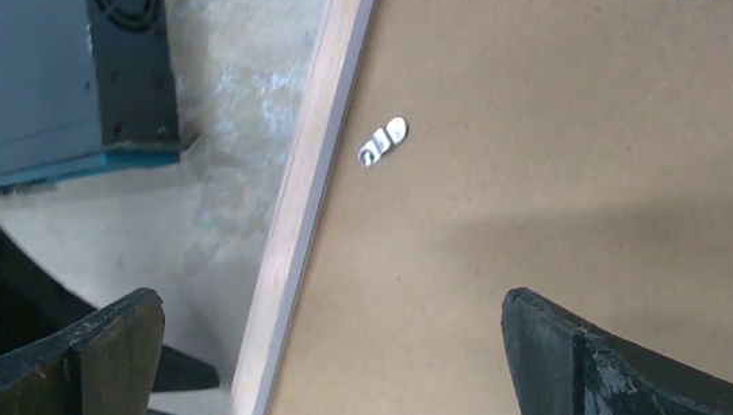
Operator: Length of the straight line joining point (414, 334) and point (223, 334)? Measure in cm. Number only.
Robot: 10.6
Operator: Which has the larger distance to the camera, point (54, 403) or point (513, 119)?
Robot: point (513, 119)
Operator: Of point (345, 412) and point (223, 334), which is a longer way from the camera?
Robot: point (223, 334)
Operator: Could you check if point (414, 334) is closer to the camera than 9 centimeters? (Y/N)
Robot: N
Operator: Depth of point (491, 141) from the viewer? Measure in cm. Number only.
Robot: 20.1
Operator: Looking at this photo, what's the depth of point (591, 134)? Measure in cm. Number only.
Robot: 18.3
